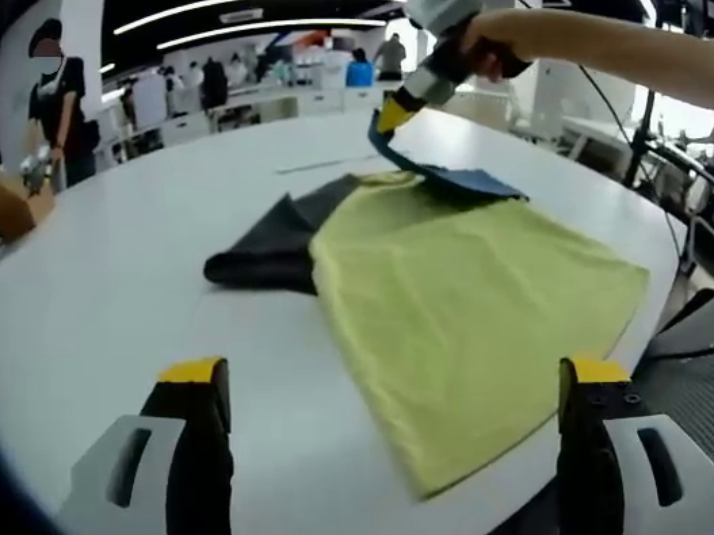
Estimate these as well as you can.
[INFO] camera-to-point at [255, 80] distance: 4.8 m
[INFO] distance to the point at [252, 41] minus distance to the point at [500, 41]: 4.2 m
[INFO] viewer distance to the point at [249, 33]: 4.2 m
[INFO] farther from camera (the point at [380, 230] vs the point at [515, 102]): the point at [515, 102]
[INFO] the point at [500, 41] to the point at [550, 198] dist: 0.3 m
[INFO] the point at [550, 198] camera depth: 0.4 m
